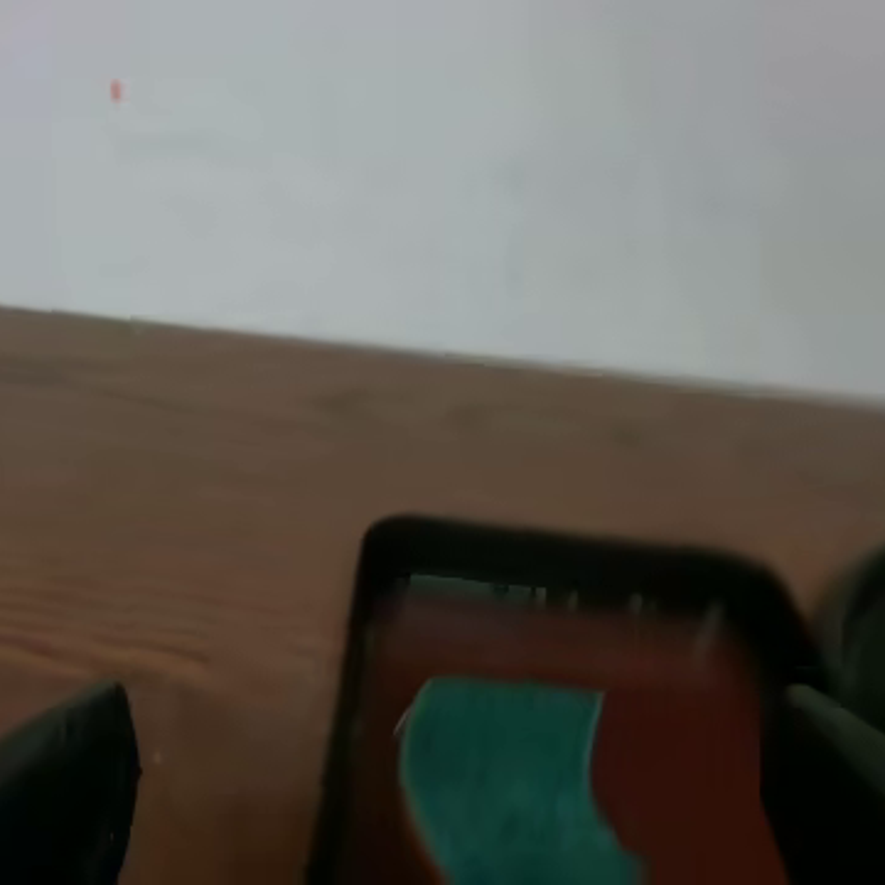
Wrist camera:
[INFO] the sponge at pixel (505, 763) left-right relation to gripper: right
[INFO] wrist frame vert delta from the gripper axis to the sponge at pixel (505, 763): 16.1 cm down
[INFO] jaw tips to the sponge at pixel (505, 763) forward along the approach axis: 13.9 cm
